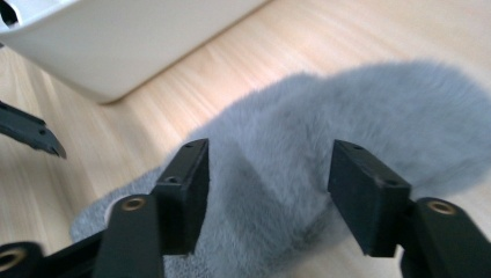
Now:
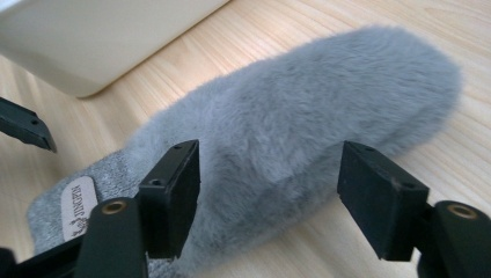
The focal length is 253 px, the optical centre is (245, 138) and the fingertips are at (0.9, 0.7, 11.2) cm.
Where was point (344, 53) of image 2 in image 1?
[393, 88]
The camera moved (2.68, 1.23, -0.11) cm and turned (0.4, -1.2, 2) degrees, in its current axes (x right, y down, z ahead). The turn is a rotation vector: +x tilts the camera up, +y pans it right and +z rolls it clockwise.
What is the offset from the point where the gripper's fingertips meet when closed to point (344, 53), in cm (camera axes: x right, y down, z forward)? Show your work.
Same point in image 1: (393, 88)
Lens distortion: small
With the camera's turn undone = (393, 88) rotated by (-0.4, 1.2, -2) degrees = (398, 84)
Shift in x = 398 − 344 = 54 px
Pixels from centre = 398 − 245 = 153 px
Depth = (focal length × move right − pixels from centre × move ahead) / shift = (253 × 2.68 − 153 × (-0.11)) / 54 = (678.04 − (-16.83)) / 54 = 694.87 / 54 = 12.9 cm
Right of the camera = (x − centre x) × depth / focal length = (344 − 245) × 12.9 / 253 = 5.0 cm
Down from the camera = (y − centre y) × depth / focal length = (53 − 138) × 12.9 / 253 = -4.3 cm
Offset = (right, down, depth) − fingertips = (5.0, -4.3, 12.9) − (0.9, 0.7, 11.2) = (4.1, -5.0, 1.7) cm
Between the fingers? no
